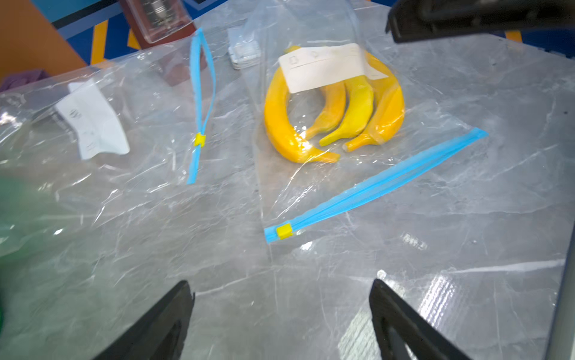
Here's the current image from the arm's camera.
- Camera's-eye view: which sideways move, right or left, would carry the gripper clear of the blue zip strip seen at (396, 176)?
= left
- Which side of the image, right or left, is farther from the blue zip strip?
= left
